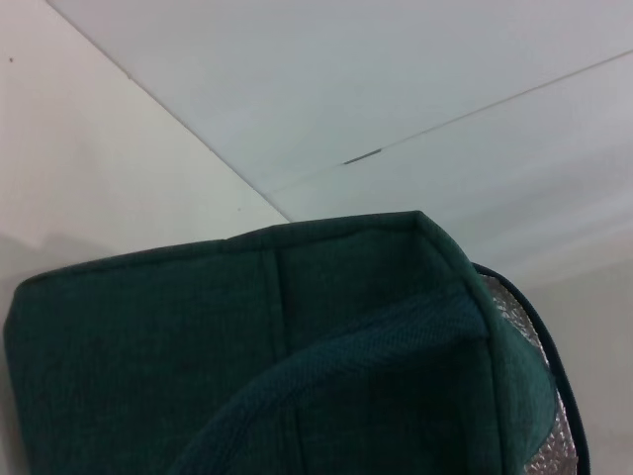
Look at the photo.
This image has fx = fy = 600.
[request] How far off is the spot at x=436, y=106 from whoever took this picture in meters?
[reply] 0.580
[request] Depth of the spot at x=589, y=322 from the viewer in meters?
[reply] 1.452
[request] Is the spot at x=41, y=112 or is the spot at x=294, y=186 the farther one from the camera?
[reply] spot at x=294, y=186
